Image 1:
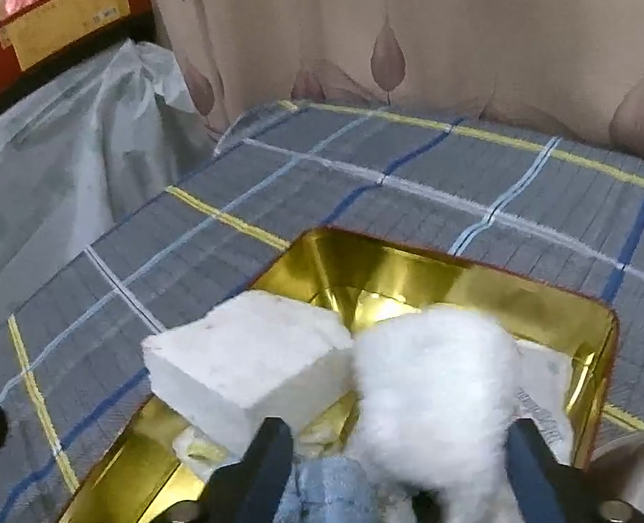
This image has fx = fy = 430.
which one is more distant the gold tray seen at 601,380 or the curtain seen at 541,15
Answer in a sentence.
When the gold tray seen at 601,380 and the curtain seen at 541,15 are compared by camera distance, the farther is the curtain.
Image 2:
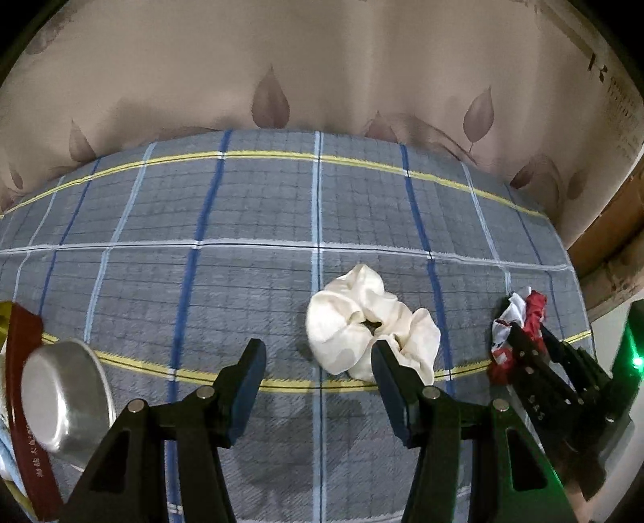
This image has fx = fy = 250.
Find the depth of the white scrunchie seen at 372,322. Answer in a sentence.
The distance between the lens and the white scrunchie seen at 372,322 is 156 mm.
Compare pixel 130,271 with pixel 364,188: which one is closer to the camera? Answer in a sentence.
Out of pixel 130,271 and pixel 364,188, closest to the camera is pixel 130,271.
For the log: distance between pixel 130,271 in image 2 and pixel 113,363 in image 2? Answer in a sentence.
distance from pixel 130,271 in image 2 to pixel 113,363 in image 2 is roughly 82 mm
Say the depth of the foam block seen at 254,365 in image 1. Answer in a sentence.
The range from the camera to the foam block seen at 254,365 in image 1 is 144 mm.
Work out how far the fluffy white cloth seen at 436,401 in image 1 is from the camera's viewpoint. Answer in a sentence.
The camera depth at the fluffy white cloth seen at 436,401 in image 1 is 111 mm.
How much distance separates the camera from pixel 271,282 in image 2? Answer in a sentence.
The camera is separated from pixel 271,282 in image 2 by 185 mm.
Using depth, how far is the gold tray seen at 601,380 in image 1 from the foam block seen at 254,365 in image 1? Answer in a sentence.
The segment joining the gold tray seen at 601,380 in image 1 and the foam block seen at 254,365 in image 1 has a length of 132 mm.
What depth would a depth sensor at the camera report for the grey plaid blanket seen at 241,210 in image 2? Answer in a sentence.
The depth of the grey plaid blanket seen at 241,210 in image 2 is 210 mm.
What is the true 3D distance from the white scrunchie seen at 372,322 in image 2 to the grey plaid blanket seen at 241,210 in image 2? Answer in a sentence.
The distance separating the white scrunchie seen at 372,322 in image 2 and the grey plaid blanket seen at 241,210 in image 2 is roughly 148 mm.
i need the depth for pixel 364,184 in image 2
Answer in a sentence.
Looking through the camera, pixel 364,184 in image 2 is about 239 mm away.
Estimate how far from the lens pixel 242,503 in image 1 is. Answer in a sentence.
The z-distance from the camera to pixel 242,503 in image 1 is 78 mm.
